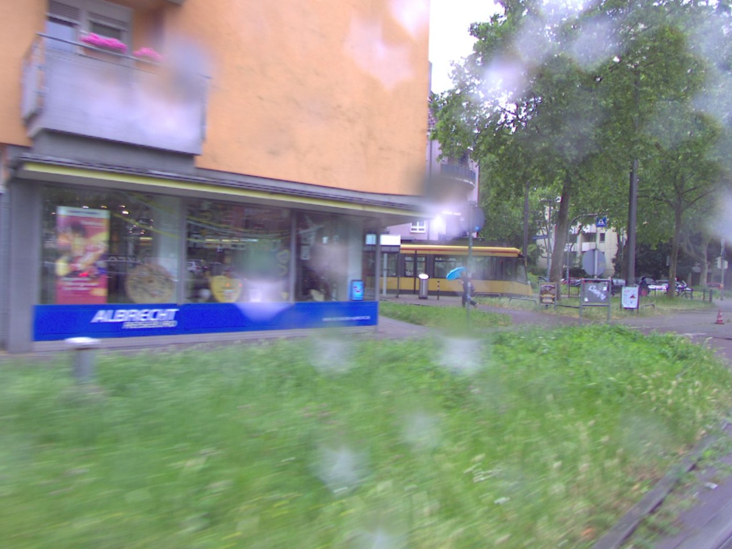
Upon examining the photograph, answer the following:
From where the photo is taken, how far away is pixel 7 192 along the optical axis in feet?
26.4

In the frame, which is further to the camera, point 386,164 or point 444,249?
point 444,249

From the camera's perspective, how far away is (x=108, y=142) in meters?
8.29

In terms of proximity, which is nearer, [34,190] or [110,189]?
[34,190]

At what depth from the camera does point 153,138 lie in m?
8.60

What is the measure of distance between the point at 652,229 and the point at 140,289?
40.9m

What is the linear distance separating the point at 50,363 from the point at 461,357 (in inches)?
219

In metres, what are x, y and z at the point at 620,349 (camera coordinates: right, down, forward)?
(3.80, 1.08, 8.80)

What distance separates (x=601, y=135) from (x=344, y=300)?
15.6m

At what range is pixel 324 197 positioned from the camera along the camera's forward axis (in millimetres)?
10892

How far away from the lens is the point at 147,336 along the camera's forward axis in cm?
946

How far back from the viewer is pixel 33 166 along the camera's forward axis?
7.49 meters

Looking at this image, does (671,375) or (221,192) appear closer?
(671,375)

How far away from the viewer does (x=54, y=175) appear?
8075 millimetres

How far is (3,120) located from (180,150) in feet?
8.57

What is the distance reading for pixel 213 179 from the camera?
365 inches

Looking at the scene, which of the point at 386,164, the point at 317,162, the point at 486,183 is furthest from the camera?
the point at 486,183

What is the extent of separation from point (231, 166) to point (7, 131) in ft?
12.4

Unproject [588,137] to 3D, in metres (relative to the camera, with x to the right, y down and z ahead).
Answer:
(9.10, -5.44, 24.08)

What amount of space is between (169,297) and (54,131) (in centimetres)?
325

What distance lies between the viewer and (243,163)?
10836 mm

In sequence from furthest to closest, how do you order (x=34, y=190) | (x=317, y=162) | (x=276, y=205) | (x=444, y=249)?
(x=444, y=249)
(x=317, y=162)
(x=276, y=205)
(x=34, y=190)

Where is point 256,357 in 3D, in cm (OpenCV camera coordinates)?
(-139, 101, 702)
